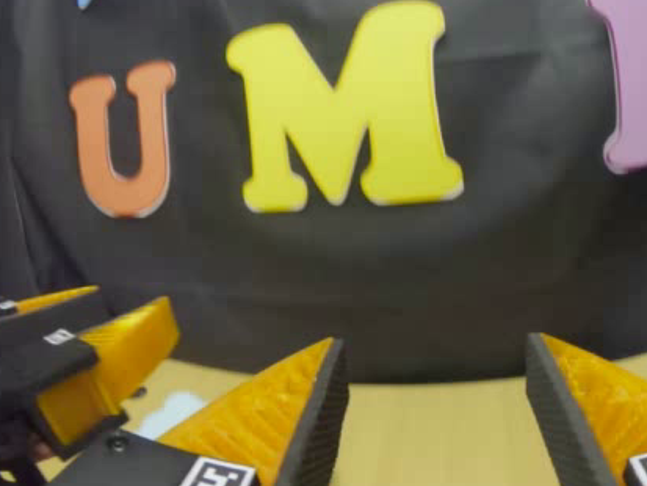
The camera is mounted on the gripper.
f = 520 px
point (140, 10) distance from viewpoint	800 mm
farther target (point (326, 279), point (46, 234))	point (46, 234)
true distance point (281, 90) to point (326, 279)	343 mm
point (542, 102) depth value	587 mm
